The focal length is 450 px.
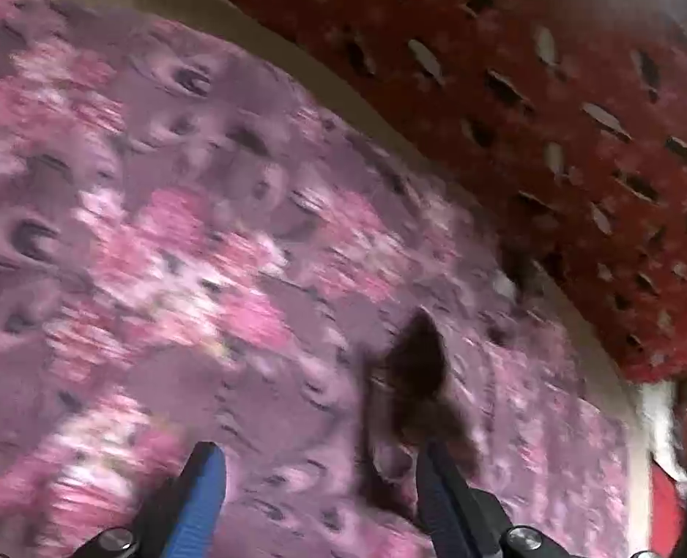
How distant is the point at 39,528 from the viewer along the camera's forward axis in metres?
0.081

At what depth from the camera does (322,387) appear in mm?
161

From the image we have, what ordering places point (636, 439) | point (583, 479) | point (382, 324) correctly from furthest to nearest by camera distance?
point (636, 439), point (583, 479), point (382, 324)

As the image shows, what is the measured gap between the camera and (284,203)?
0.177 metres

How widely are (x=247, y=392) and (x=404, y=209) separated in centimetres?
13.2

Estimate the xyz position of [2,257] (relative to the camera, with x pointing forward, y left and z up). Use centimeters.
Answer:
(10.2, 9.7, 0.9)

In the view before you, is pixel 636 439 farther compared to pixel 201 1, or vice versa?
pixel 636 439

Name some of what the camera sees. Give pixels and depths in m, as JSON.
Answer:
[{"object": "red patterned blanket", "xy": [526, 39], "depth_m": 0.266}]

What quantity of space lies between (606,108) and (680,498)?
28.95 inches

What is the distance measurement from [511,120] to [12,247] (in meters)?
0.329

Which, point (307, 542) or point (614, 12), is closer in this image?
point (307, 542)

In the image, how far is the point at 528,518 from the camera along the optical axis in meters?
0.223

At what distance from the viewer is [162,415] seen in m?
0.119

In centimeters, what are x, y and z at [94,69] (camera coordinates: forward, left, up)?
(14.0, 9.3, 8.3)

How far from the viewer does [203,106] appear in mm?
165

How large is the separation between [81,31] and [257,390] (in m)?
0.161

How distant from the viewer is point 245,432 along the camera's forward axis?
13.5 cm

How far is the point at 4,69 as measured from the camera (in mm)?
114
